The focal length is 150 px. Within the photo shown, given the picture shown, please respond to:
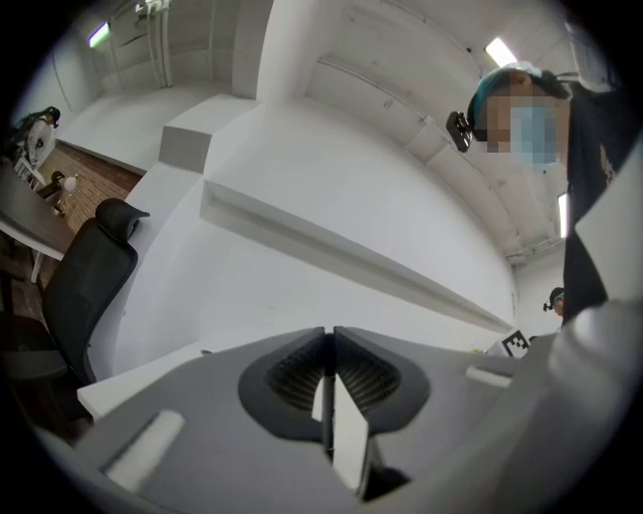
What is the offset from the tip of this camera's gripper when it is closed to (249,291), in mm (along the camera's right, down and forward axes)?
(-367, 121, 583)

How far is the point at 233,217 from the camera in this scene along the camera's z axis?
0.783 meters

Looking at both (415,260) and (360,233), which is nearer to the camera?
(360,233)

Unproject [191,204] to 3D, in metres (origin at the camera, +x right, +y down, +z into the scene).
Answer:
(-0.666, -0.265, 0.605)

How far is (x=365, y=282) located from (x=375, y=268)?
131mm

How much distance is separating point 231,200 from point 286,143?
558 millimetres

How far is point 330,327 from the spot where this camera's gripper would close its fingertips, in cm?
72.4

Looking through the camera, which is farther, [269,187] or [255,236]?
[255,236]

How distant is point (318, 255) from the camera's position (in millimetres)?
871

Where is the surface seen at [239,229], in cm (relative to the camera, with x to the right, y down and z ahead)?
(-46.1, -15.0, 77.4)

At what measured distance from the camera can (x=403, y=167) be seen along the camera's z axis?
4.249ft

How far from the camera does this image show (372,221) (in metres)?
0.867

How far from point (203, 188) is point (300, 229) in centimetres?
59.2

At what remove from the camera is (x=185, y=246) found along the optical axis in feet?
2.117

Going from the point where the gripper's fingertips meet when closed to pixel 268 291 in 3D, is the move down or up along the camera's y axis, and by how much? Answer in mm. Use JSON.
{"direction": "down", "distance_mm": 123}

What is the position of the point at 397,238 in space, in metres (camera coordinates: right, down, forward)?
(0.468, -0.113, 0.890)

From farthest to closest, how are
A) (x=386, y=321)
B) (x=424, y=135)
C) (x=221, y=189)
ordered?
1. (x=424, y=135)
2. (x=386, y=321)
3. (x=221, y=189)

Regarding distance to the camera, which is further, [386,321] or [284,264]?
[386,321]

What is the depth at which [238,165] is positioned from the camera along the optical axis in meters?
0.718

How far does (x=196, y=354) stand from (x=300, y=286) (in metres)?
0.563

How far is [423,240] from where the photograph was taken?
982 millimetres

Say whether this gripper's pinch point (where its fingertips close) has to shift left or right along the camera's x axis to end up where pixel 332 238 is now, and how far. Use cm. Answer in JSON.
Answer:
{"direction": "right", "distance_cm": 4.3}

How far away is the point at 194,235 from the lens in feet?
2.232

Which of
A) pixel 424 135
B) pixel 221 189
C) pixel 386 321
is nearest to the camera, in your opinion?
pixel 221 189

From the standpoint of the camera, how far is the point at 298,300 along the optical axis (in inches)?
29.70

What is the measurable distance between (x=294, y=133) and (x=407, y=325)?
5.350 feet

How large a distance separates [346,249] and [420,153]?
1797 mm
